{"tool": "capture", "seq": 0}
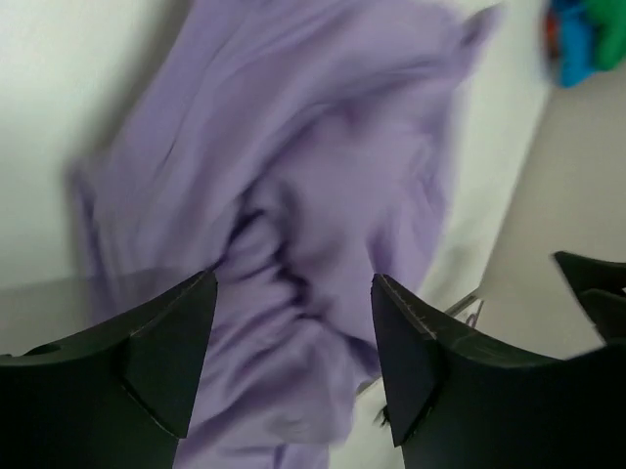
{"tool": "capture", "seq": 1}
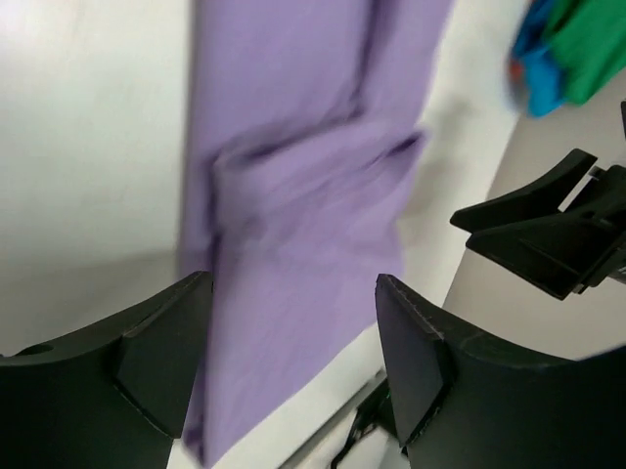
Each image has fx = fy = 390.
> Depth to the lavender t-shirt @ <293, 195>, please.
210 mm.
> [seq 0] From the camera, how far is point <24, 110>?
119 mm.
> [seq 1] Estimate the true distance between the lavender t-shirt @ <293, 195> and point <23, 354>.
152 mm.
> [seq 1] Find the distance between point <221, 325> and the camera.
203 mm.
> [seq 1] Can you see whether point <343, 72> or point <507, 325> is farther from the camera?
Point <507, 325>.
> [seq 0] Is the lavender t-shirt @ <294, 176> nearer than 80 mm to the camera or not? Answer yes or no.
No.
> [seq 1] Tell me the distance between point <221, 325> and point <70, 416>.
141 mm.
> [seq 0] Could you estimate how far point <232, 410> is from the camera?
249 mm.
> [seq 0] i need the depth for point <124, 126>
141 mm.
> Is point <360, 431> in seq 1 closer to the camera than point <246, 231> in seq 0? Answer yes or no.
No.
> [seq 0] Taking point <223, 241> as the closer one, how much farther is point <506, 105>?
324 mm.
